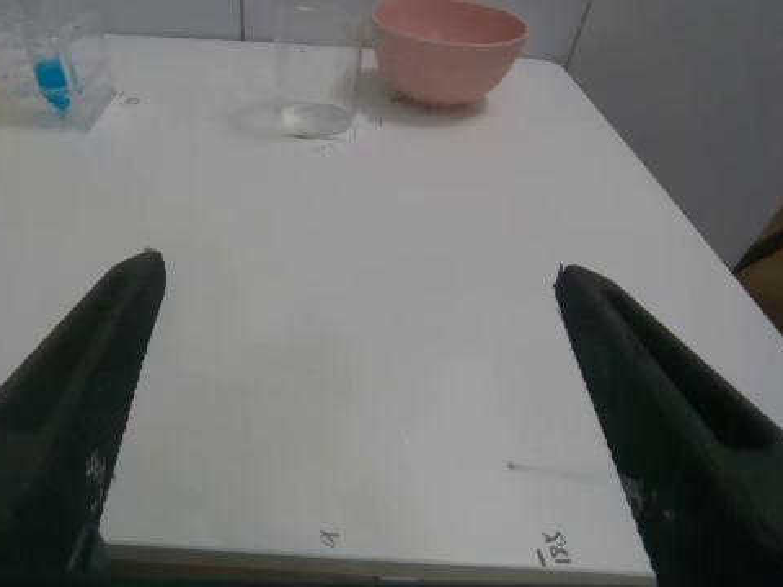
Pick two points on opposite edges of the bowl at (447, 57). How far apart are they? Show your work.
Physical size ~ 12.5 cm
Edges: (376, 52), (517, 52)
Apparent size = 517 - 376 = 141 px
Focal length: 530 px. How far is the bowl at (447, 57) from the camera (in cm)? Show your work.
Distance from the camera = focal length * physical size / apparent size = 530 * 12.5 / 141 = 47.0 cm
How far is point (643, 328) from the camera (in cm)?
9.5
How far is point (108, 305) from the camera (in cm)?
9.8
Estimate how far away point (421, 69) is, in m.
0.471
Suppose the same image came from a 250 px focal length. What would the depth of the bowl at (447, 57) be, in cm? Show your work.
Distance from the camera = focal length * physical size / apparent size = 250 * 12.5 / 141 = 22.2 cm
